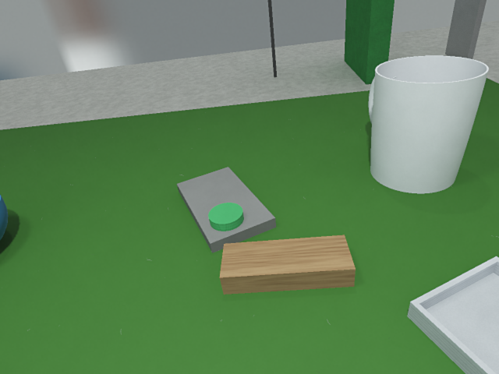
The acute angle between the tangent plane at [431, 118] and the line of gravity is 1°.
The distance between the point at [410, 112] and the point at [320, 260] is 164 millimetres.
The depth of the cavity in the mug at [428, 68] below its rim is 112 millimetres.
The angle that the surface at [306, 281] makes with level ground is 90°.
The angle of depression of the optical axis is 33°.
